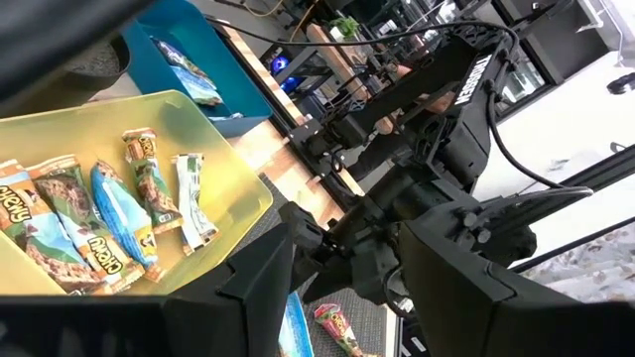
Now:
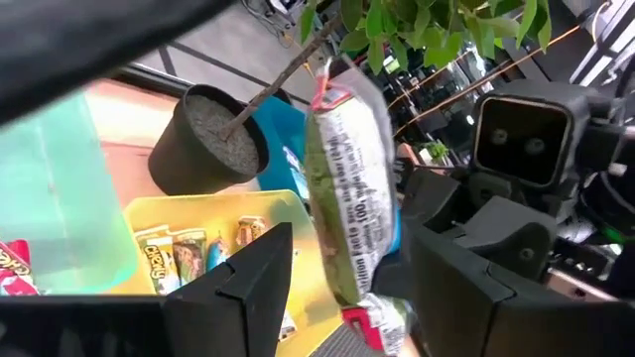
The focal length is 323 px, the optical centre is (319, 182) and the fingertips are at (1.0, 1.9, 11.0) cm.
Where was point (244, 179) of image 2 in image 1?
[106, 84]
